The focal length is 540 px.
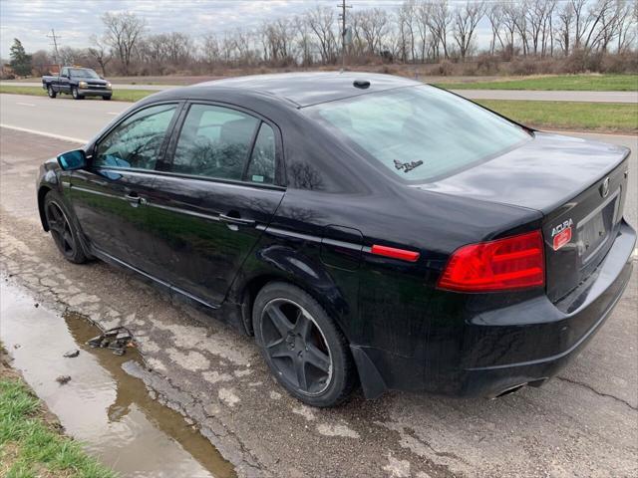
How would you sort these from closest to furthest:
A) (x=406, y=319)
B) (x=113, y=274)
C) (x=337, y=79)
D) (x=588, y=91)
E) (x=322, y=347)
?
1. (x=406, y=319)
2. (x=322, y=347)
3. (x=337, y=79)
4. (x=113, y=274)
5. (x=588, y=91)

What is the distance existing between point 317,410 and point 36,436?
1367 millimetres

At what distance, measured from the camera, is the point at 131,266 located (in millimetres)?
3941

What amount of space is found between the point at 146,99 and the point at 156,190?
2.57ft

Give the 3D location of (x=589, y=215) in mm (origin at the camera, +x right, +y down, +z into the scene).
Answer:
(1248, -108, 2469)

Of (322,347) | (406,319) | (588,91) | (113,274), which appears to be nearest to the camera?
(406,319)

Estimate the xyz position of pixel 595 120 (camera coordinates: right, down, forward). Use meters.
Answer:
(6.57, -2.81, 12.71)

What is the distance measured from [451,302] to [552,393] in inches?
46.0

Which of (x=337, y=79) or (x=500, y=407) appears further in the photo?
(x=337, y=79)

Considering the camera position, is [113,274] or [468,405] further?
[113,274]

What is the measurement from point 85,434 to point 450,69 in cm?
4804

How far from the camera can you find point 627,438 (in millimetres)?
2512

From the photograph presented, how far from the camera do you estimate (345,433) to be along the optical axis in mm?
2646

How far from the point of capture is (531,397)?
2836 millimetres

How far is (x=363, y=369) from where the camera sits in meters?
2.48

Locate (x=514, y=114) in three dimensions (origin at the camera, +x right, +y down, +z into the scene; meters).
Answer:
(5.42, -3.46, 14.82)

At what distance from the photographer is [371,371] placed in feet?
8.09

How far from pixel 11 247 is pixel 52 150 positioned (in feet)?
21.4

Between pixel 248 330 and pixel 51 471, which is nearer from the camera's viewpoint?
pixel 51 471

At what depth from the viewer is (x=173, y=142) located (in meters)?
3.38

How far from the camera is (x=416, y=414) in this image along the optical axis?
275 cm

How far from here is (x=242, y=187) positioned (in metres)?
2.88

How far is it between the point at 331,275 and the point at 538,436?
1267 millimetres
